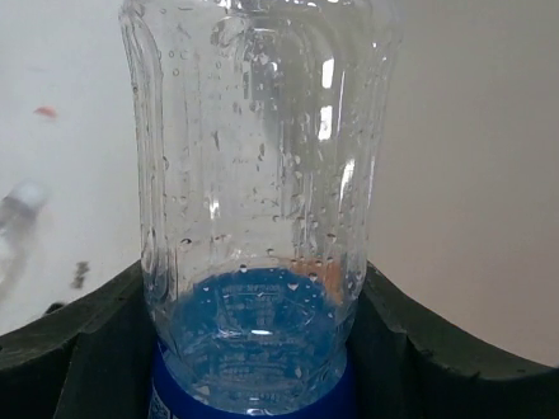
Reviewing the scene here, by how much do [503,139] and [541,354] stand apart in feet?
0.755

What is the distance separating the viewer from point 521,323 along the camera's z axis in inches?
20.96

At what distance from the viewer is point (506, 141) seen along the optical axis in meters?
0.535

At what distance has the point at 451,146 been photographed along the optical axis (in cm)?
58.4

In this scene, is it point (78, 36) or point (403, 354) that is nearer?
point (403, 354)

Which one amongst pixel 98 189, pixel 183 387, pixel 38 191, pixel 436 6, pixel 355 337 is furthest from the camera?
pixel 436 6

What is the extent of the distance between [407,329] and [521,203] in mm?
499

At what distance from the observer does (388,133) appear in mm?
649

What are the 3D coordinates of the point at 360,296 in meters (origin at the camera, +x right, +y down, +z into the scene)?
(0.019, 0.020, 0.116)

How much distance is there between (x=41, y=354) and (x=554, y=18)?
56.4cm

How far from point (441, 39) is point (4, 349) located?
0.604 meters

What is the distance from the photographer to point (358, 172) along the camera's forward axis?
2.153 ft

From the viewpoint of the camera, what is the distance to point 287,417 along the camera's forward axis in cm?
9.3

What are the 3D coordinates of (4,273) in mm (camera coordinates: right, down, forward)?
(-255, 59, 459)

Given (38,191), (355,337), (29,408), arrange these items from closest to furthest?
(29,408)
(355,337)
(38,191)

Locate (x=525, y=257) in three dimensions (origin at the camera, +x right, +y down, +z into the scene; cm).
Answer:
(26.0, 5.0, 52.7)

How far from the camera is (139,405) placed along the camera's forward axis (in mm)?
112

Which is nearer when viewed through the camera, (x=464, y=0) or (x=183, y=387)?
(x=183, y=387)

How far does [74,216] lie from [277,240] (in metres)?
0.399

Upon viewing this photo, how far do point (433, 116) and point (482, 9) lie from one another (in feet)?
0.419

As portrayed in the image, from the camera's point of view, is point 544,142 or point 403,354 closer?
point 403,354

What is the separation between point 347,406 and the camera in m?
0.104

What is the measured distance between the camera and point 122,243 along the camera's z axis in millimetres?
547
